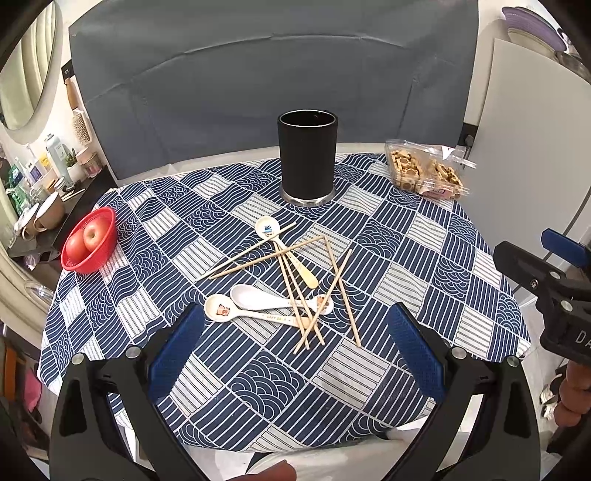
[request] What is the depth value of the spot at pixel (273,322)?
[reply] I'd say 0.292 meters.
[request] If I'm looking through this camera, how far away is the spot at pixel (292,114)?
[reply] That's 0.385 meters.
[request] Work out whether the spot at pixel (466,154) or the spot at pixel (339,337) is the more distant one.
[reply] That's the spot at pixel (466,154).
